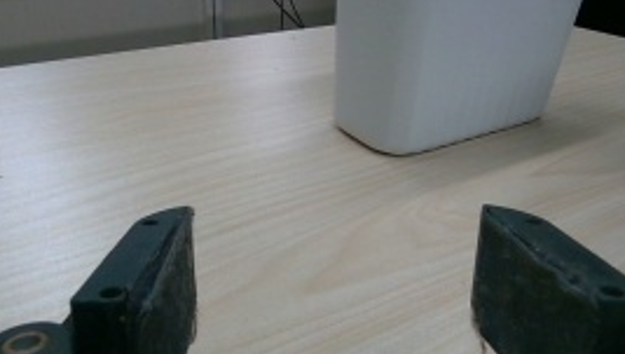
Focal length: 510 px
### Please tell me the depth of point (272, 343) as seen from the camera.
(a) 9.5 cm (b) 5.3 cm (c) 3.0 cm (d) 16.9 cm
(d)

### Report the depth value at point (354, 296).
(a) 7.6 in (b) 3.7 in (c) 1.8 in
(a)

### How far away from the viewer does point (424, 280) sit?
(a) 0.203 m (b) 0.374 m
(a)

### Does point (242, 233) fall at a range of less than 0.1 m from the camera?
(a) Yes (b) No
(b)

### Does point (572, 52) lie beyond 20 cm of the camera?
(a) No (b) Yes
(b)

